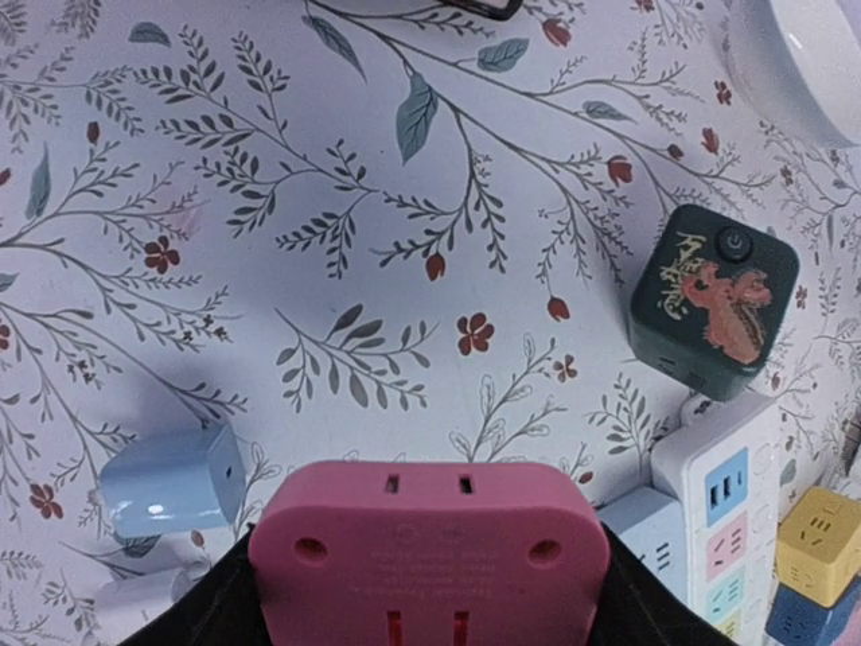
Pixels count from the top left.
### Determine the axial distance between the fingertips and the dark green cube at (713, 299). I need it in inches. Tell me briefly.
Roughly 2.7 inches.

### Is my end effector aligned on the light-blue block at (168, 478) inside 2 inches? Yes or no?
no

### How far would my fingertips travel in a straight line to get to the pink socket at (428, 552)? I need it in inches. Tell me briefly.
approx 1.1 inches

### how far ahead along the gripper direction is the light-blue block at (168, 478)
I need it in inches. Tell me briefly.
1.0 inches along the approach axis.

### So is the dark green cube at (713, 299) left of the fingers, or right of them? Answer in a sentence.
It's right for the dark green cube at (713, 299).

